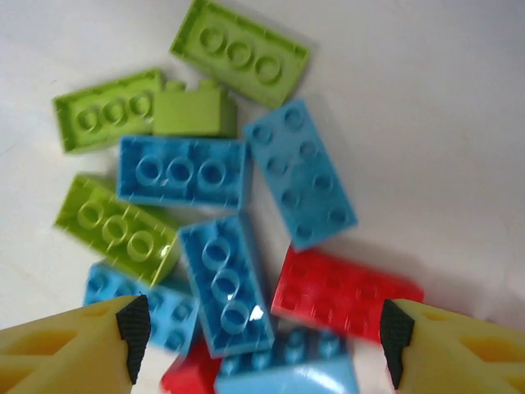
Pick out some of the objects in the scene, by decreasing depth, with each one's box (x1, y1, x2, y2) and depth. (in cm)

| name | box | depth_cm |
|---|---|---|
| green toy brick | [53, 69, 164, 153] | 17.4 |
| green toy brick | [55, 173, 180, 286] | 16.5 |
| blue toy brick | [84, 263, 200, 355] | 16.0 |
| blue toy brick | [117, 135, 253, 209] | 15.9 |
| green toy brick | [171, 0, 309, 108] | 15.7 |
| blue toy brick | [179, 214, 276, 358] | 15.5 |
| red toy brick | [161, 339, 221, 394] | 15.1 |
| red toy brick | [272, 246, 424, 342] | 15.0 |
| blue toy brick | [243, 99, 357, 251] | 14.8 |
| blue toy brick | [215, 328, 358, 394] | 14.2 |
| green toy brick | [153, 79, 237, 138] | 14.1 |

